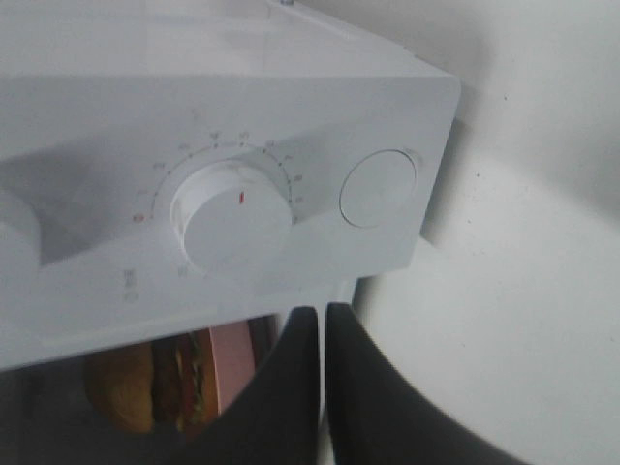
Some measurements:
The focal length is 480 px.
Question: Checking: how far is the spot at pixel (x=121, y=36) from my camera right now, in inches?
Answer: 6.4in

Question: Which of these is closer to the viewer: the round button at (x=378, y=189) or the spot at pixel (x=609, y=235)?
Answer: The spot at pixel (x=609, y=235)

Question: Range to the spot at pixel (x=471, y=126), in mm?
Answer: 206mm

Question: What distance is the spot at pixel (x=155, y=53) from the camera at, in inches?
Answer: 5.9in

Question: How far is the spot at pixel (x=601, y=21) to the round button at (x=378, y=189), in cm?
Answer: 9.1cm

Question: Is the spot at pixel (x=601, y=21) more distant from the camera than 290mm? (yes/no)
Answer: No

